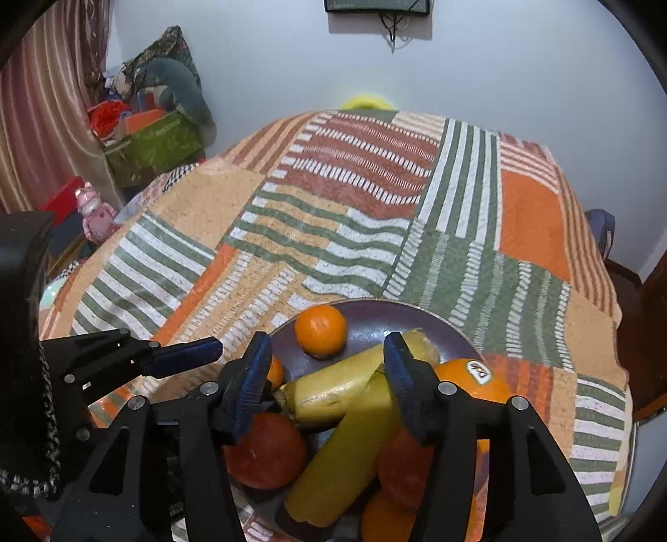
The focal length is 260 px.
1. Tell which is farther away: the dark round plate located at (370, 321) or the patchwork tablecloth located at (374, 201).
It's the patchwork tablecloth.
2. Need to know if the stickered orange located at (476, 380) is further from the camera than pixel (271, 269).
no
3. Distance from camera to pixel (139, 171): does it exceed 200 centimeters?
no
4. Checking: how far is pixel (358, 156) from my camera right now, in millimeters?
About 312 millimeters from the camera.
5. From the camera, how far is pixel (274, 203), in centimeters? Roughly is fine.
Depth: 29 centimeters.
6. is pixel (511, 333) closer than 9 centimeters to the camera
no
